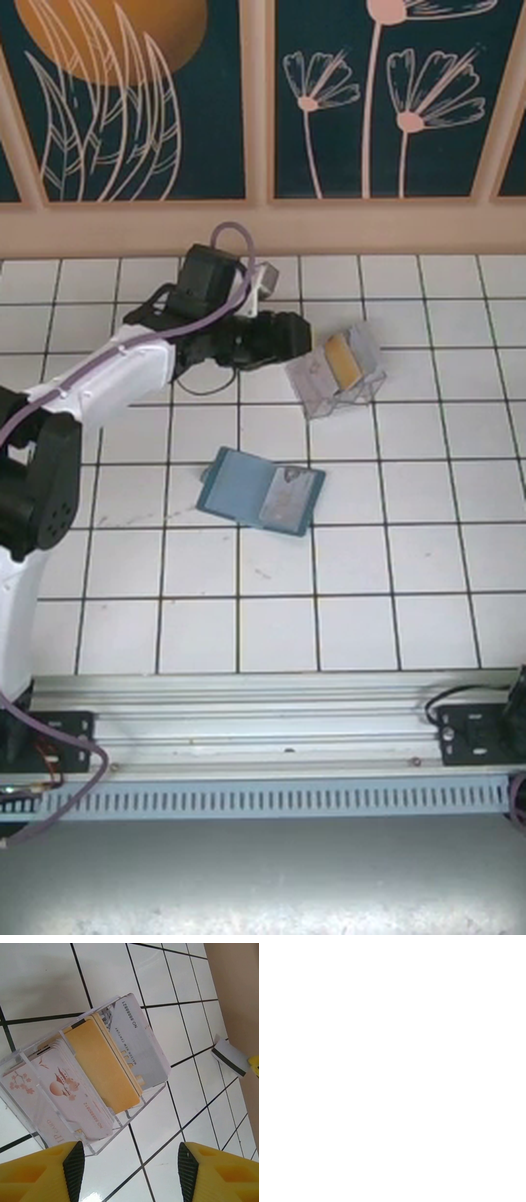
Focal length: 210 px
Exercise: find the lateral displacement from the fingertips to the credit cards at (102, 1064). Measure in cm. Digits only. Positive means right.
-2.3
